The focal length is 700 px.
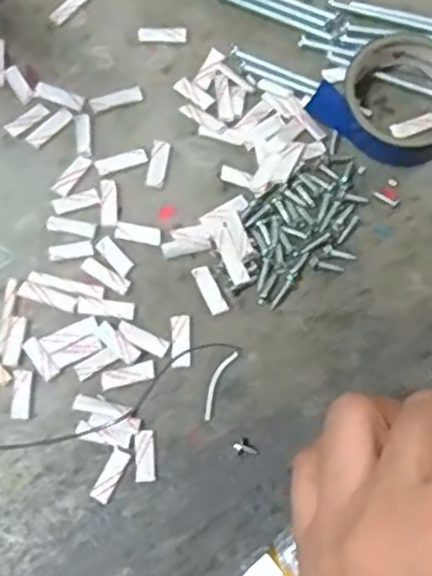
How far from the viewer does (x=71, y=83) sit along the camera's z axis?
32.6 centimetres

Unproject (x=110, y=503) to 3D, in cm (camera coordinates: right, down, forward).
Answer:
(-3.9, 8.0, 26.2)

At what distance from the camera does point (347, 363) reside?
27.5cm

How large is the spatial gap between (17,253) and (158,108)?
0.290 feet

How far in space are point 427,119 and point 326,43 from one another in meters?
0.058

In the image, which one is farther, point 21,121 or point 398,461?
point 21,121

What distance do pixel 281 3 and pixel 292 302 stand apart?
0.479 ft

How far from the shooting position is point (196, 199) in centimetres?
30.4

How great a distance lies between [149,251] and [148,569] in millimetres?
125

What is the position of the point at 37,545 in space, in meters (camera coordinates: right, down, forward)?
(-0.065, 0.094, 0.258)

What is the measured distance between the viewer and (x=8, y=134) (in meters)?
0.318

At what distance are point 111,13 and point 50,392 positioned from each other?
0.586 feet

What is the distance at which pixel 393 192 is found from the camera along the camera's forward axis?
298 millimetres

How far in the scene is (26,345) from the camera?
284 mm

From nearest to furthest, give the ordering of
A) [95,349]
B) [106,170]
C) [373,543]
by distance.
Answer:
[373,543]
[95,349]
[106,170]

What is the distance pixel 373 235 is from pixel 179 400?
10.7cm

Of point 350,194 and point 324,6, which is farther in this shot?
point 324,6

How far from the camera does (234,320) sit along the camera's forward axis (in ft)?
0.930

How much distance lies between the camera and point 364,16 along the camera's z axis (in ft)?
1.072

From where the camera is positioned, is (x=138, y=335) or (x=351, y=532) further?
(x=138, y=335)

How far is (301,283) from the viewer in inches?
11.30

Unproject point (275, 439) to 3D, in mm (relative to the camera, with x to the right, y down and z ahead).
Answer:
(23, 58, 266)

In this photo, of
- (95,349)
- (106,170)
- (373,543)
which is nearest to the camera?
(373,543)
